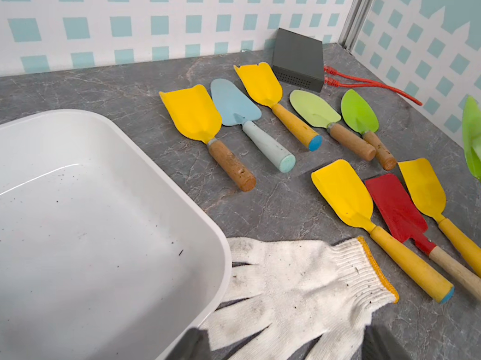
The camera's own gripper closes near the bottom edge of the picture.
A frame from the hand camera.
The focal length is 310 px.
**Do we move right or left to line up with the work glove?**
Right.

**Would lining up on the laid-out shovels mean heading right?**
Yes.

**Gripper needs to go left or right to reach the empty storage box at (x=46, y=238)?**
Left.

**Robot, how far forward along the gripper's axis is the empty storage box from your fingertips, in inches? A rough figure will do.**
6 inches.

